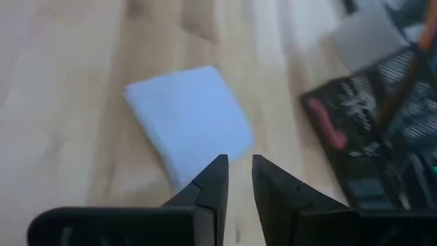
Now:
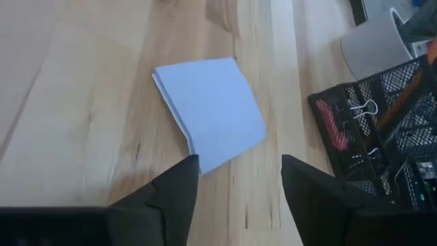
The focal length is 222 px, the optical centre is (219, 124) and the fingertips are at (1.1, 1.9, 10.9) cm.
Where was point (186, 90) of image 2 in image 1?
[161, 105]
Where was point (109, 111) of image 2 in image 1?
[79, 136]
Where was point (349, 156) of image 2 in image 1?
[348, 154]
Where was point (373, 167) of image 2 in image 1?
[374, 162]
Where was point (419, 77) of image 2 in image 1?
[413, 65]
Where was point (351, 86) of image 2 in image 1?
[344, 81]
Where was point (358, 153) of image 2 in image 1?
[357, 150]
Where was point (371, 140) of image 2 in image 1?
[373, 135]
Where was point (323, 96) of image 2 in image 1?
[315, 93]
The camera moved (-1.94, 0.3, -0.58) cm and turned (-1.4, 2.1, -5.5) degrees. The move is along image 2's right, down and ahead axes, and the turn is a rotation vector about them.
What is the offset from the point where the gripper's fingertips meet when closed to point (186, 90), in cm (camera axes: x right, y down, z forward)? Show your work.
Same point in image 1: (161, 105)
Lens distortion: small
With the camera's turn undone = (161, 105) rotated by (1.4, -2.1, 5.5) degrees = (154, 93)
Shift in x = 154 − 186 = -32 px
Pixels from centre = 154 − 219 = -65 px
Depth = (focal length × move right − pixels from centre × move ahead) / shift = (222 × (-1.94) − (-65) × (-0.58)) / (-32) = (-430.68 − 37.7) / (-32) = -468.38 / (-32) = 14.6 cm
Right of the camera = (x − centre x) × depth / focal length = (186 − 219) × 14.6 / 222 = -2.2 cm
Down from the camera = (y − centre y) × depth / focal length = (90 − 124) × 14.6 / 222 = -2.2 cm
Offset = (right, down, depth) − fingertips = (-2.2, -2.2, 14.6) − (1.1, 1.9, 10.9) = (-3.3, -4.1, 3.7) cm
Is that point where the fingertips would close? no
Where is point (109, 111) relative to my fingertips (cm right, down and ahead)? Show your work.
Same point in image 1: (79, 136)
Lens distortion: small
With the camera's turn undone = (79, 136) rotated by (1.4, -2.1, 5.5) degrees = (67, 117)
Shift in x = 67 − 109 = -42 px
Pixels from centre = 67 − 219 = -152 px
Depth = (focal length × move right − pixels from centre × move ahead) / shift = (222 × (-1.94) − (-152) × (-0.58)) / (-42) = (-430.68 − 88.16) / (-42) = -518.84 / (-42) = 12.4 cm
Right of the camera = (x − centre x) × depth / focal length = (109 − 219) × 12.4 / 222 = -6.1 cm
Down from the camera = (y − centre y) × depth / focal length = (111 − 124) × 12.4 / 222 = -0.7 cm
Offset = (right, down, depth) − fingertips = (-6.1, -0.7, 12.4) − (1.1, 1.9, 10.9) = (-7.2, -2.6, 1.5) cm
Is that point where the fingertips would close? no
